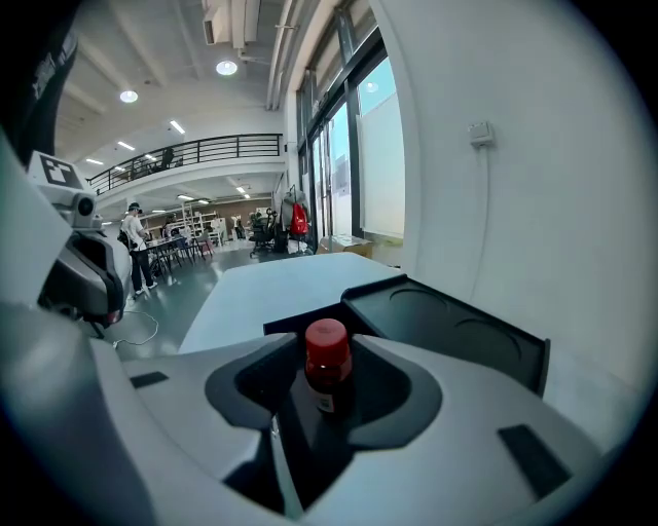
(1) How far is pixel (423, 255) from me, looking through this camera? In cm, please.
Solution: approx. 66.9 cm
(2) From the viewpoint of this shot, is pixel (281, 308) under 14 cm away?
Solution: no
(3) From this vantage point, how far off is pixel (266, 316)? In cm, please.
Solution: approx. 30.0 cm
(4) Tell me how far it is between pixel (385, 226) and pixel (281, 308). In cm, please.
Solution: approx. 132.6 cm
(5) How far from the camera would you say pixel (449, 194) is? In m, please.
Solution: approx. 0.495 m
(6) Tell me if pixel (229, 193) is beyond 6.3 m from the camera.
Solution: no
